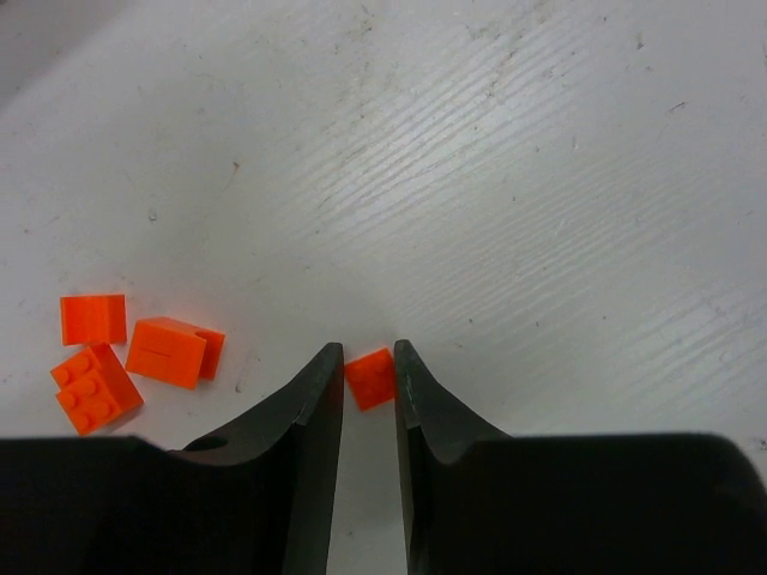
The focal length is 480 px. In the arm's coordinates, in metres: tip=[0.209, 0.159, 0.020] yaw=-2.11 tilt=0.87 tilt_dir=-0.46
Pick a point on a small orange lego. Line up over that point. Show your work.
Small orange lego: pixel (368, 374)
Where the gripper would land: (371, 349)
Gap right in the picture ≈ -0.001 m
Gap up in the picture ≈ -0.009 m
Picture right, in the arm's axes = (cos(yaw), sin(yaw)) = (cos(-2.11), sin(-2.11)) = (-0.513, -0.858)
Picture up, in the arm's axes = (-sin(yaw), cos(yaw)) = (0.858, -0.513)
Move = gap right × picture right + gap up × picture up = -0.001 × (-0.513, -0.858) + (-0.009) × (0.858, -0.513) = (-0.007, 0.005) m
Target = tip + move = (0.209, 0.159) + (-0.007, 0.005) = (0.202, 0.164) m
Distance to move = √((-0.007)² + 0.005²) = 0.009 m
Already lined up (within 0.02 m)? 0.009 < 0.02, so yes
